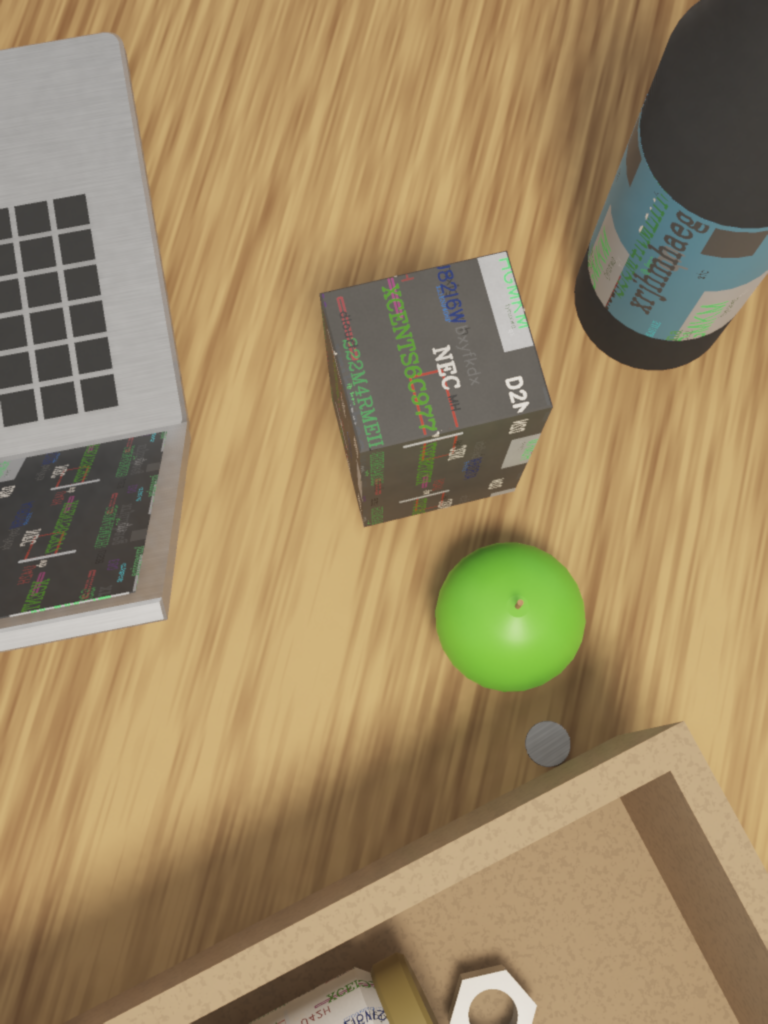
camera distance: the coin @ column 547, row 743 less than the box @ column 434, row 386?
no

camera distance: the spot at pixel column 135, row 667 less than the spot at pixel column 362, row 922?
no

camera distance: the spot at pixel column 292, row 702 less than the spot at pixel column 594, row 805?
no

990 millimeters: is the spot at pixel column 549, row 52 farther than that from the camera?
no

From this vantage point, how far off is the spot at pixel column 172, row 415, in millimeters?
556 millimeters or so.

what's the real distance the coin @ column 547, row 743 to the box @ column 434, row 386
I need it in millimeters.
Looks like 186 millimeters.

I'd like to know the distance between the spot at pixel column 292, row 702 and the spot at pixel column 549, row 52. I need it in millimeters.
It comes to 357 millimeters.

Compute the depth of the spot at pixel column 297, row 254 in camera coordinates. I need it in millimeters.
About 588 millimeters from the camera.

